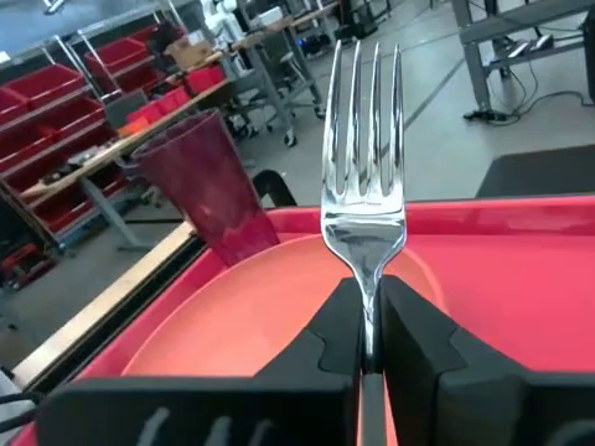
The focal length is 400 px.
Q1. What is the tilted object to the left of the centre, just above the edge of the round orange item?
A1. A dark red plastic cup

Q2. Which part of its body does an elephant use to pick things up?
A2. An elephant picks things up with its trunk.

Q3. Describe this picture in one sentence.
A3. A black gripper holds a shiny metal fork upright above a red tray with an orange plate and a dark red cup, in a workshop-like room with tables and red bins.

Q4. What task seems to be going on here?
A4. A gripper seems to be picking up or moving tableware at a red tray.

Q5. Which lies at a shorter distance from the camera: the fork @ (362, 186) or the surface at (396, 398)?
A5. The surface at (396, 398).

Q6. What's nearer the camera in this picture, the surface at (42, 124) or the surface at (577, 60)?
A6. The surface at (577, 60).

